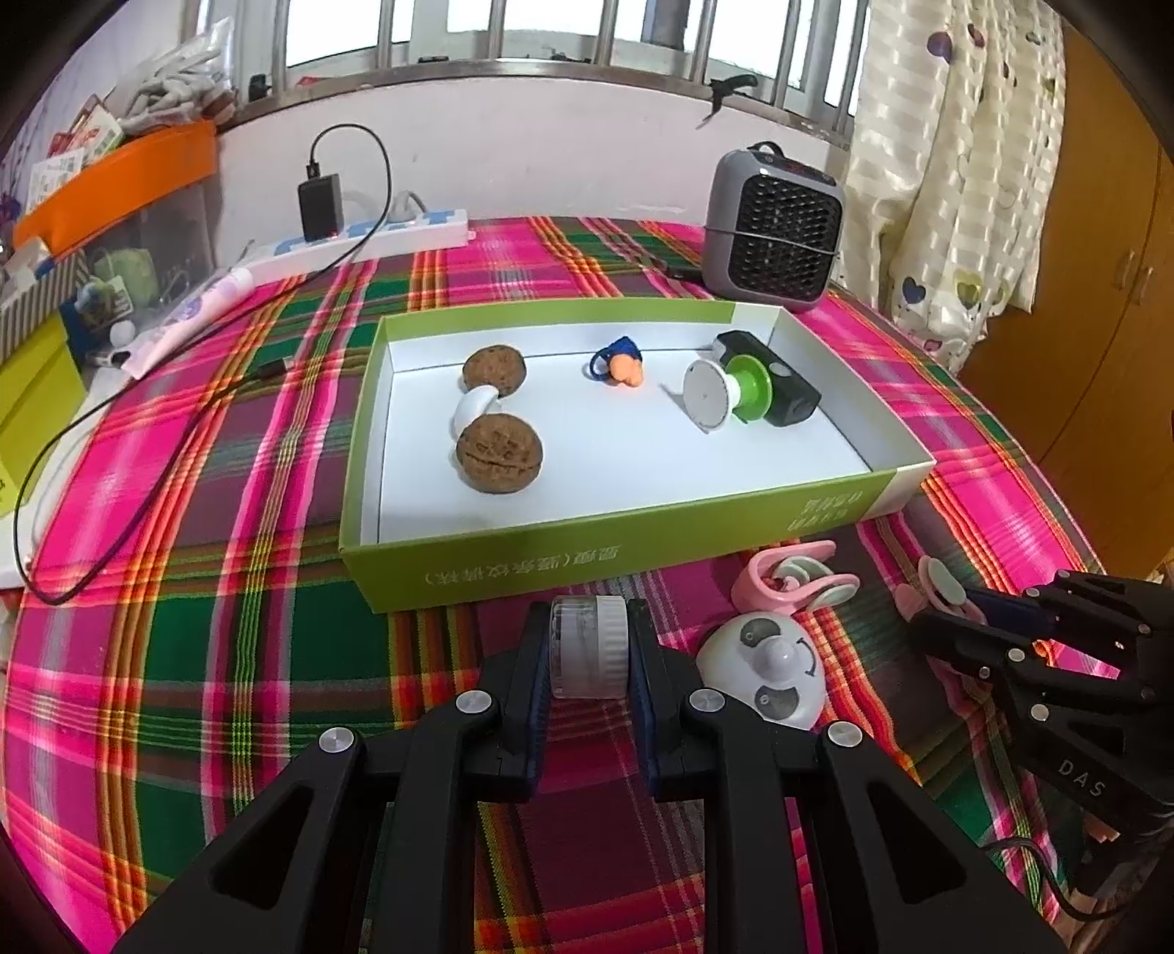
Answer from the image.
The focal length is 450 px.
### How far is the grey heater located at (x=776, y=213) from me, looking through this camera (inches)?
10.6 in

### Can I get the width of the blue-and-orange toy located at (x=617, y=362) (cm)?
2.6 cm

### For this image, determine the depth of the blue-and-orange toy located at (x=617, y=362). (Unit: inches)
8.5 in

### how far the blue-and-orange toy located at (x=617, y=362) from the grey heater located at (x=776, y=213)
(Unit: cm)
20.2 cm

